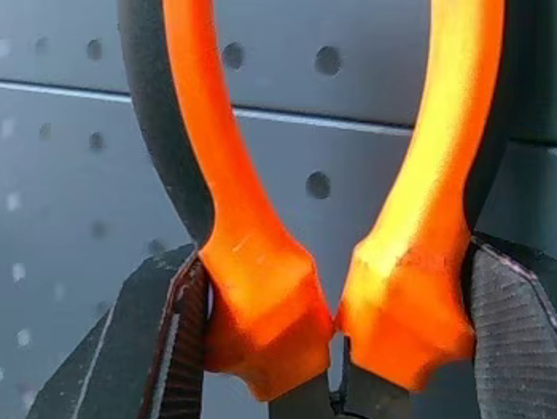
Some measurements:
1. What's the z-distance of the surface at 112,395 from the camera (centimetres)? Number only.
6.3
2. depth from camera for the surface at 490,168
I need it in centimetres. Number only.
8.8
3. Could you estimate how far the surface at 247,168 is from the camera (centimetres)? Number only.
8.1
